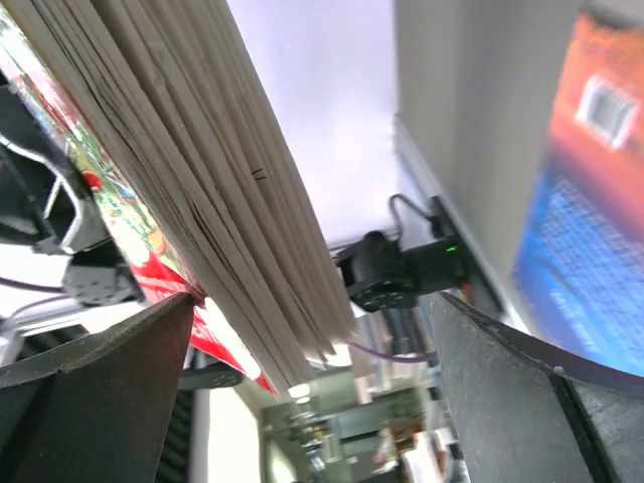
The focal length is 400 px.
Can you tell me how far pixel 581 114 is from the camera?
193mm

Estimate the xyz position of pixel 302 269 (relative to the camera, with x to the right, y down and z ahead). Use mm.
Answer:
(-7, 9, 149)

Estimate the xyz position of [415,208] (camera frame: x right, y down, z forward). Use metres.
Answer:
(0.147, -0.057, 0.622)

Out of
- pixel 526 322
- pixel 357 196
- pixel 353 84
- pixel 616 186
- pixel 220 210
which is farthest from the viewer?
pixel 357 196

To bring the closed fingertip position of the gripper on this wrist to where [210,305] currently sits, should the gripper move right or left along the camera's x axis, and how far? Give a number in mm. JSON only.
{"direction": "left", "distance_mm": 35}

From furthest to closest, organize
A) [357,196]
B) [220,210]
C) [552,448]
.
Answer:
1. [357,196]
2. [220,210]
3. [552,448]

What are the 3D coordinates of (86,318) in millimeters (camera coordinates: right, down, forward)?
(-489, 153, 810)

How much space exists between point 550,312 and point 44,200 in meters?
0.331

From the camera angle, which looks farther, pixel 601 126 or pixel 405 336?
pixel 405 336

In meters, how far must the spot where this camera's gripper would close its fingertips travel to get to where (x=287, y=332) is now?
0.016

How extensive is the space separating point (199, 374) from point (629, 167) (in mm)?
519

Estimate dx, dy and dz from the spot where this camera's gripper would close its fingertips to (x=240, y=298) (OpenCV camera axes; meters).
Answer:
(-0.024, -0.002, -0.015)

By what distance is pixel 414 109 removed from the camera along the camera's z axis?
56.4 cm

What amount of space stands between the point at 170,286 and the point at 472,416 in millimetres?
121

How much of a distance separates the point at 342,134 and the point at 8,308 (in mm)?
765

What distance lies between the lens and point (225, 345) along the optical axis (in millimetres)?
157

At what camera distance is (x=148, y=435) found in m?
0.109

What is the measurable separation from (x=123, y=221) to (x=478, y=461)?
6.03 inches

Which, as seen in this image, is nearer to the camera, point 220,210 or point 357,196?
point 220,210

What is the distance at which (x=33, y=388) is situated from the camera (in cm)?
6.5

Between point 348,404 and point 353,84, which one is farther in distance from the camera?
point 348,404

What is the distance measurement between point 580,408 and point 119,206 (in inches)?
6.24

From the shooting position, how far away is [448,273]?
19.09 inches

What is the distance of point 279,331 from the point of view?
143 millimetres

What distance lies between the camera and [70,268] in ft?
1.098

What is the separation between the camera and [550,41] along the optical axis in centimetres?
23.6

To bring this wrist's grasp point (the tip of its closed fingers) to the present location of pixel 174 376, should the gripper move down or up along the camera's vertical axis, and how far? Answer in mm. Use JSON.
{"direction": "down", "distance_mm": 23}
